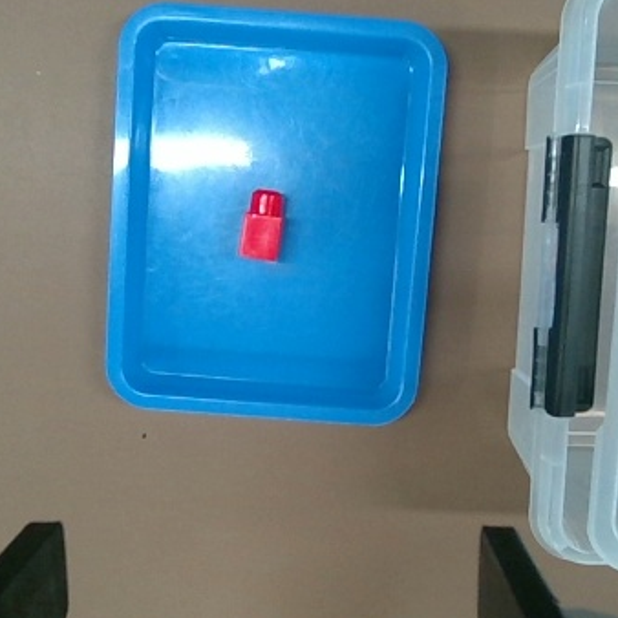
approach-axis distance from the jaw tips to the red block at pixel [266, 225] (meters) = 0.42
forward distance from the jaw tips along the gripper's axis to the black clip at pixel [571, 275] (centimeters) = 29
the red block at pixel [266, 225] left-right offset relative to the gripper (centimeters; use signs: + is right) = -3
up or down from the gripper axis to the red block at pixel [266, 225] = up
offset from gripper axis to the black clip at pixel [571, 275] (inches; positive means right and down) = (+7, -2)
